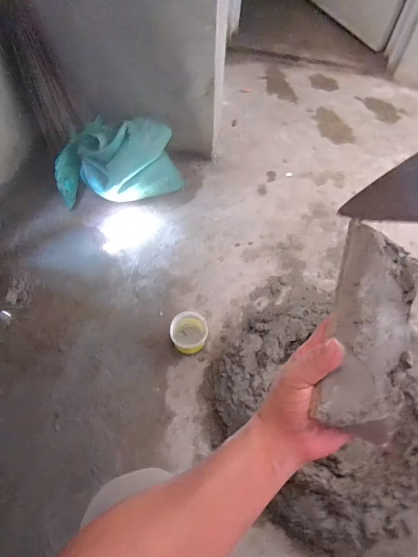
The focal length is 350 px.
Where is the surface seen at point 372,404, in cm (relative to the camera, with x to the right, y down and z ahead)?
(14.0, 10.8, 30.3)

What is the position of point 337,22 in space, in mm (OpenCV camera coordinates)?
(568, -1132, 1566)

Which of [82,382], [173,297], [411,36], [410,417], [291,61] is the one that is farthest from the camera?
[291,61]

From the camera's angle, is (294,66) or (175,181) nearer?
(175,181)

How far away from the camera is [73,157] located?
3.229ft

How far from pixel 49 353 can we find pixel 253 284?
50.6 centimetres

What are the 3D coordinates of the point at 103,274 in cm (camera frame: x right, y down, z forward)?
(-26.6, -1.0, 89.3)

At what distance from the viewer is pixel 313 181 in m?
1.082

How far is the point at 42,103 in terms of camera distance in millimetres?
964

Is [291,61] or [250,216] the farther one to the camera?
[291,61]

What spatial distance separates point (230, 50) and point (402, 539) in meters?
1.617

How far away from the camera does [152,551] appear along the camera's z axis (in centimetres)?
28.2

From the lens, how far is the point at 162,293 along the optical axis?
0.877 meters

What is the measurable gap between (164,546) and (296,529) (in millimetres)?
416

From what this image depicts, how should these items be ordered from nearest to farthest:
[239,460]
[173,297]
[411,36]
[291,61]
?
[239,460], [173,297], [411,36], [291,61]

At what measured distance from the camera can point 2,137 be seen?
936 millimetres

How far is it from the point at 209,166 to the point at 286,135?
1.060 ft

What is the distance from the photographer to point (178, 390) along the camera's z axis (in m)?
0.753

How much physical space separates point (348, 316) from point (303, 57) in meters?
1.492

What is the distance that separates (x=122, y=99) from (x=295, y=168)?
1.839ft

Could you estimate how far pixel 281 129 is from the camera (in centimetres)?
124.0

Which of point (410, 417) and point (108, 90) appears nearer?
point (410, 417)

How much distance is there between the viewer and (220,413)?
69.0cm
